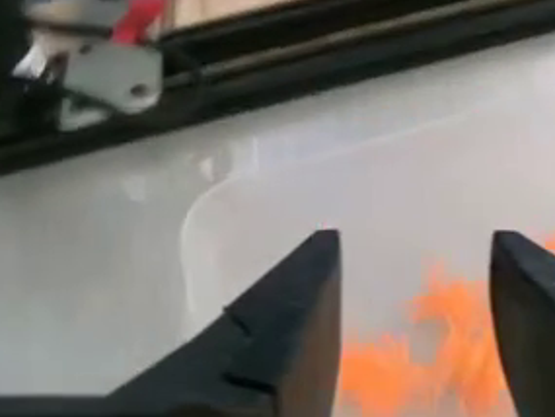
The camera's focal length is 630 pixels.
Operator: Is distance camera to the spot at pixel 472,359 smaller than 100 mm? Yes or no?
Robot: No
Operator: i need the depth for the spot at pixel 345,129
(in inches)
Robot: The depth is 12.1 in.
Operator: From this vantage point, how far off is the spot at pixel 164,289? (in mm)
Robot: Estimated at 269 mm.
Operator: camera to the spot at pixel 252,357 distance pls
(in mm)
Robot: Estimated at 67 mm.
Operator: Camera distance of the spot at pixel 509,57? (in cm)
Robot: That's 31.5 cm.
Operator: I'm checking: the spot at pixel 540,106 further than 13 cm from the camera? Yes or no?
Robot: Yes
